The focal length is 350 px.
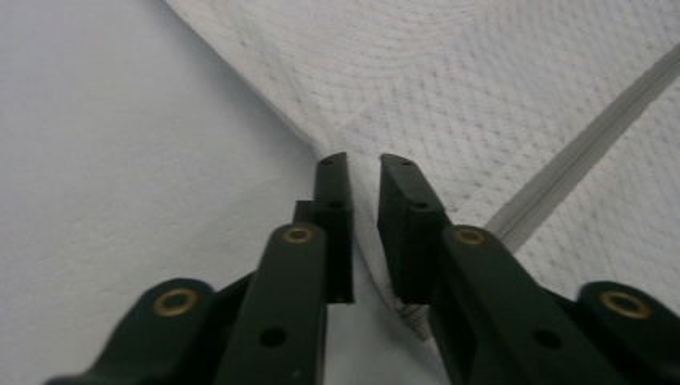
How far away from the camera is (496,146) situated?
0.438 feet

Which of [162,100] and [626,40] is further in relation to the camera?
[626,40]

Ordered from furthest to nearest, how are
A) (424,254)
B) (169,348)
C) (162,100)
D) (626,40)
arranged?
(626,40), (162,100), (424,254), (169,348)

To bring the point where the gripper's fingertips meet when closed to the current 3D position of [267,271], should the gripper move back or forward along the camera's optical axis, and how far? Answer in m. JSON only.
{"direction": "back", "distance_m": 0.049}

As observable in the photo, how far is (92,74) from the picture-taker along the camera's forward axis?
0.448 feet

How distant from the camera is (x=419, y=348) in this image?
0.106 meters

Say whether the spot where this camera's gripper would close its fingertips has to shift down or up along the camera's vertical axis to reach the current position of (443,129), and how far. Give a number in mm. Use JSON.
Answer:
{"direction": "up", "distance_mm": 28}

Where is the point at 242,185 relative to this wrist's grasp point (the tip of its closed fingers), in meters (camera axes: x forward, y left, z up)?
(0.014, 0.045, 0.005)

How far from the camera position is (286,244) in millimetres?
70

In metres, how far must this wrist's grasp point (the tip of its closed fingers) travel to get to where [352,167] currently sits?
0.015

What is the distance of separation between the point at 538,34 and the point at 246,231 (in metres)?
0.158

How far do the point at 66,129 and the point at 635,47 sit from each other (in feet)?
0.811

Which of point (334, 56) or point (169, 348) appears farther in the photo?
point (334, 56)

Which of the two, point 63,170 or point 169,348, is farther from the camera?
point 63,170

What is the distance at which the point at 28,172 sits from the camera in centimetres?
12.2

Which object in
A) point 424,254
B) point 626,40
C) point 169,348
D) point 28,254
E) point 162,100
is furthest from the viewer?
point 626,40

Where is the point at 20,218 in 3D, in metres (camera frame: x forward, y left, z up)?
(0.116, 0.108, -0.009)

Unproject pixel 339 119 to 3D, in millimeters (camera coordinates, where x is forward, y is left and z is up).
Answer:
(133, 0, 28)

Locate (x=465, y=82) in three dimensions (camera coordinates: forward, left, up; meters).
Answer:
(0.149, -0.054, 0.047)

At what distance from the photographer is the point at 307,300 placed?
57mm

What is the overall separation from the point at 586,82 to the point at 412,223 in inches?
5.23

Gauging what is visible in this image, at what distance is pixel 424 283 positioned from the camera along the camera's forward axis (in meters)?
0.083

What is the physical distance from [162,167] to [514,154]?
130 millimetres

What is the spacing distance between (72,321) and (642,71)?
0.246 m

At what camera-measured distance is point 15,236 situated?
0.374ft

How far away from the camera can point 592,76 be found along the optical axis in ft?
0.512

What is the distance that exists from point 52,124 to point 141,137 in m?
0.034
